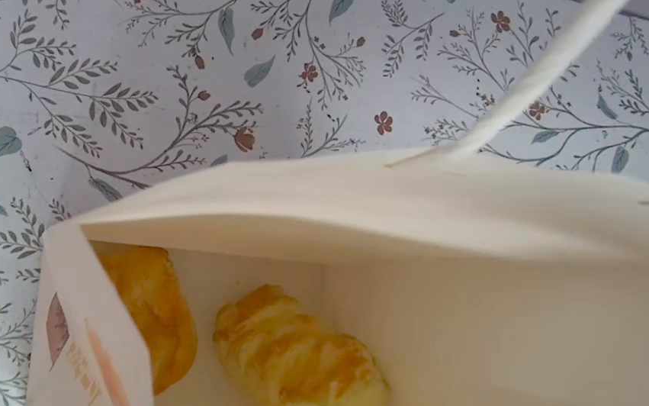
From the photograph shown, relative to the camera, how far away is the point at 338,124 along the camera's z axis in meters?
0.42

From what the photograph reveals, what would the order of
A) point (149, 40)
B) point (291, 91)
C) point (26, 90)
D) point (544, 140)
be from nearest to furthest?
1. point (26, 90)
2. point (149, 40)
3. point (291, 91)
4. point (544, 140)

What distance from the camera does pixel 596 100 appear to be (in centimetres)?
54.7

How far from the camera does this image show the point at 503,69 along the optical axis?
501 mm

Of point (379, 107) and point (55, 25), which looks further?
point (379, 107)

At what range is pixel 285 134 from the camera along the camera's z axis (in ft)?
1.30

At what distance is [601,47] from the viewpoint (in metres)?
0.56

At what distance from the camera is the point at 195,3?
0.37 m

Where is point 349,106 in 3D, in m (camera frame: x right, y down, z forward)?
(0.015, -0.071, 0.424)

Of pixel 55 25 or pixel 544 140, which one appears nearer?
pixel 55 25

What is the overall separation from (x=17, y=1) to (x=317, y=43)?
227mm

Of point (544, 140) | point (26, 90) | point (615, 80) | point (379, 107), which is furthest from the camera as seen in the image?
point (615, 80)

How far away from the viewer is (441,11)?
0.47 m

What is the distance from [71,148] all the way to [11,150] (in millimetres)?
39

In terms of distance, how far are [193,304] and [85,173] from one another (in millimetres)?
110

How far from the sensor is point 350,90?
42.6 cm

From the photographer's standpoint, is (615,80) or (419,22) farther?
(615,80)

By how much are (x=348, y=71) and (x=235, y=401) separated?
0.25 metres

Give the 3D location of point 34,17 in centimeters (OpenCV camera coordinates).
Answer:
(-19.5, -12.0, 30.8)

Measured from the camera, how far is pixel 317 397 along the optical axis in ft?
0.82

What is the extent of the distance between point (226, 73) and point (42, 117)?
0.454ft

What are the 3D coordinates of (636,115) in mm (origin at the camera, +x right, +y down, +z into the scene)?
(260, -74, 566)

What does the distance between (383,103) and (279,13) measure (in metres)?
0.11
